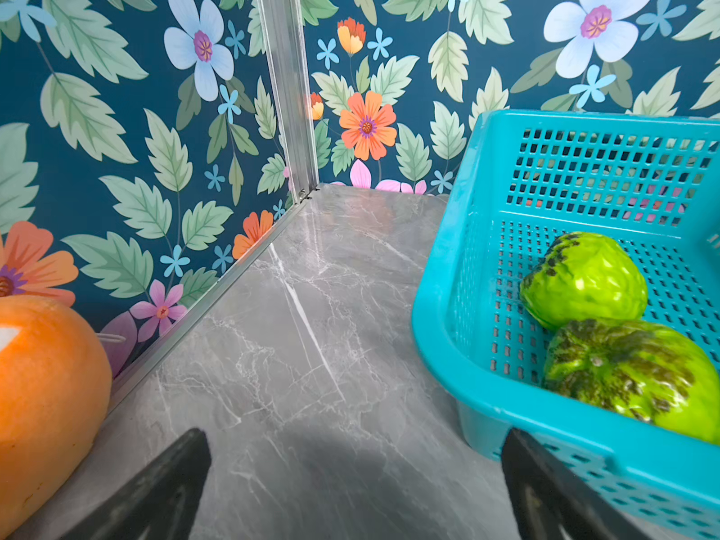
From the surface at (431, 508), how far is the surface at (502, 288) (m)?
My estimate is 0.183 meters.
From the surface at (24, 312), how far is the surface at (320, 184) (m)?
My estimate is 0.398 meters.
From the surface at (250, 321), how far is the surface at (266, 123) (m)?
My estimate is 0.289 meters.
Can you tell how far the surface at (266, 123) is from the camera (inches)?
I'd estimate 16.9 inches.
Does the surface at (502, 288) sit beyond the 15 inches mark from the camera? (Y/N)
N
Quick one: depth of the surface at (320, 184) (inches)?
About 20.0 inches.
